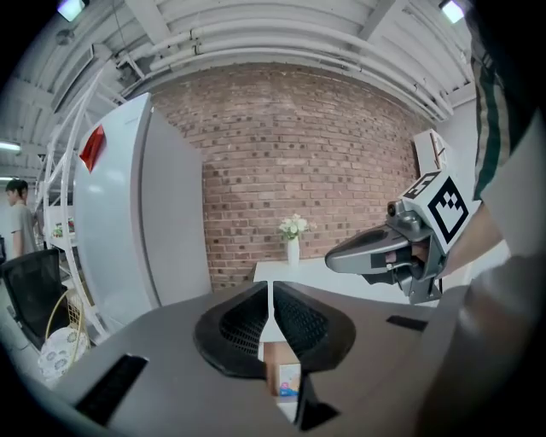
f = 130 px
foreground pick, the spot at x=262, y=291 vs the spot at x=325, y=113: the spot at x=262, y=291
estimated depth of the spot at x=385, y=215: 38 in
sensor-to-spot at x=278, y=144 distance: 34 in
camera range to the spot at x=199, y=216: 29 in
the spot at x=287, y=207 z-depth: 35 in
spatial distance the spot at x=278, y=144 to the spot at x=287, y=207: 18 in
